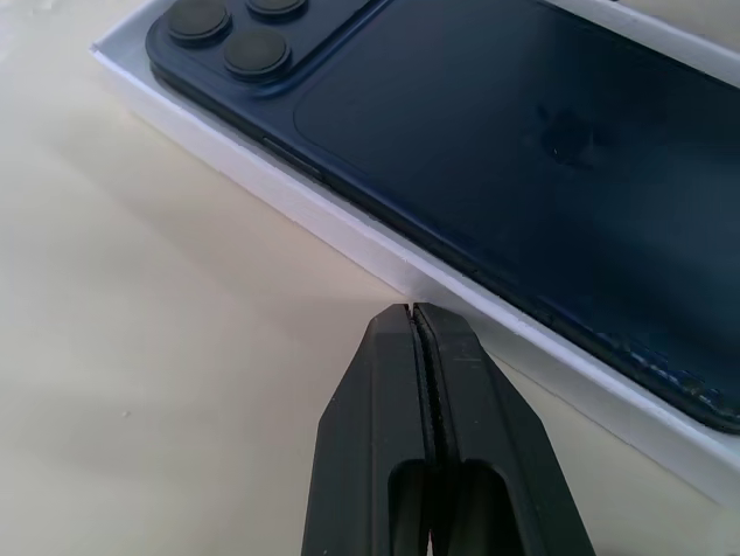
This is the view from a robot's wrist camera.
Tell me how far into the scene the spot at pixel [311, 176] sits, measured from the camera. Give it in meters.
~0.098m
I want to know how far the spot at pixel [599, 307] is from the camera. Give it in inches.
~3.4in
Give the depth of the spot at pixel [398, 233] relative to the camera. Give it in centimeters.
~9.4cm
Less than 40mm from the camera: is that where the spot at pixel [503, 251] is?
nope
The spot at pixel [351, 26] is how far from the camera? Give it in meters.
~0.113m
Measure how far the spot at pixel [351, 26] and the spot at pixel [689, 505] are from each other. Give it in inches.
~5.0in
